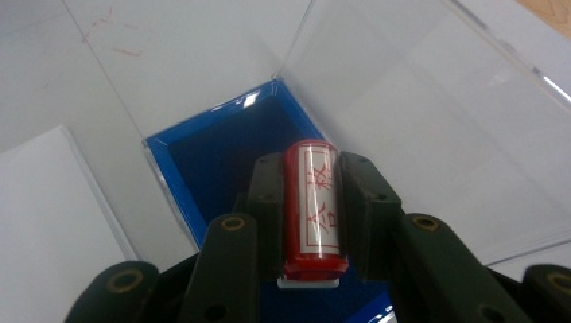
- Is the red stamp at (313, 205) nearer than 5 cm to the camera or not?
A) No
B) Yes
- A)
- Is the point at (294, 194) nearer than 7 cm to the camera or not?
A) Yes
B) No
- B)
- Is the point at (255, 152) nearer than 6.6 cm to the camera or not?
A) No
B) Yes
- A)
